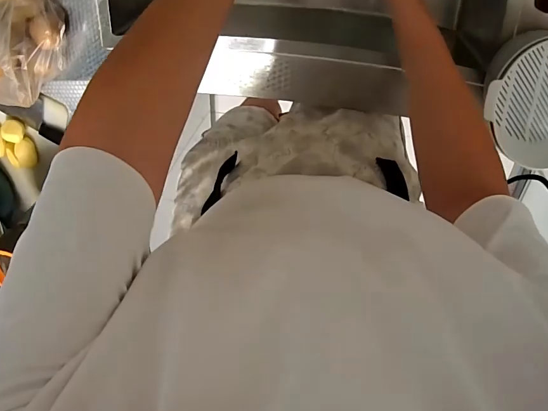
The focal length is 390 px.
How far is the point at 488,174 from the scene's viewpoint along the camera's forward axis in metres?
0.393

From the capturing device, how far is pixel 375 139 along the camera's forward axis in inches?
22.13

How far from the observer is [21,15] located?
504 millimetres

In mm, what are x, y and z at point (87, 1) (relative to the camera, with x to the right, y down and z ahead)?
(-326, -350, 553)

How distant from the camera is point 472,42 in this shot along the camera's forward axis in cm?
56.2

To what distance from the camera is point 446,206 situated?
0.415 m

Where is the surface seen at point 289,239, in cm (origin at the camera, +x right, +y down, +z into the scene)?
(1.3, 2.8, 32.4)

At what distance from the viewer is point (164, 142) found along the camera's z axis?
0.324m

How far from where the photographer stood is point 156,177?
1.036ft

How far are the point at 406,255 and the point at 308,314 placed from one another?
9.8cm

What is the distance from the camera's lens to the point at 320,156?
0.514 meters

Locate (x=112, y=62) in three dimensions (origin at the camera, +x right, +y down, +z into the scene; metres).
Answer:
(-0.139, -0.121, 0.298)

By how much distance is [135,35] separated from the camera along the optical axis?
0.305 m
